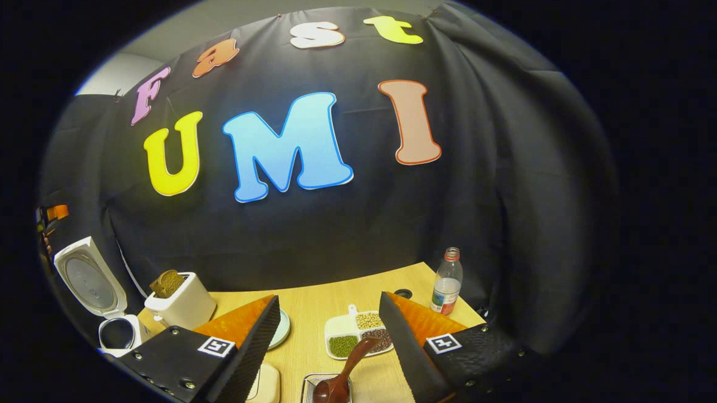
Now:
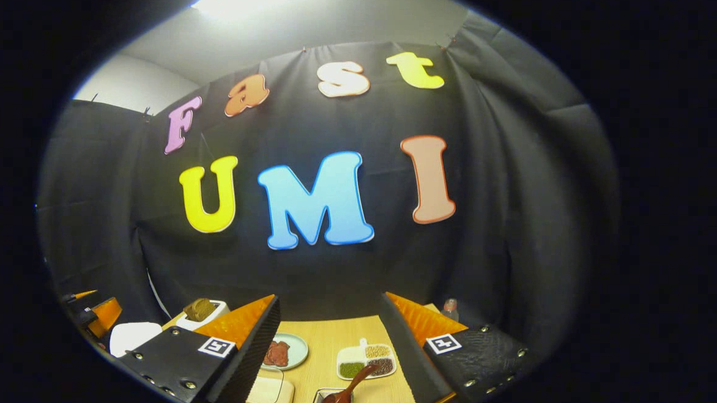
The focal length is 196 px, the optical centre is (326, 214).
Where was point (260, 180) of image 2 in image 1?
[225, 130]
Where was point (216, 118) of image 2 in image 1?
[183, 82]
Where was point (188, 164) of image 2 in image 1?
[153, 129]
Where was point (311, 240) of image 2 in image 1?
[282, 187]
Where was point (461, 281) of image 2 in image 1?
[453, 233]
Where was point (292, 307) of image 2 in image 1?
[268, 269]
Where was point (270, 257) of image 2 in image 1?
[238, 213]
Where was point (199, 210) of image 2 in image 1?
[163, 173]
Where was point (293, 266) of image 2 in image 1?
[264, 221]
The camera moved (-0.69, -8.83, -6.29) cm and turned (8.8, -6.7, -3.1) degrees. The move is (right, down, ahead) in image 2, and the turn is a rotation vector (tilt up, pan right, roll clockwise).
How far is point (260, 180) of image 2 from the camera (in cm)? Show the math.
Same point in image 1: (225, 130)
Lens distortion: too large to triangulate
Depth by eye ≈ 58.0 cm
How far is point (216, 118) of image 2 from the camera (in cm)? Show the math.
Same point in image 1: (183, 82)
Lens distortion: too large to triangulate
Depth by eye ≈ 60.2 cm
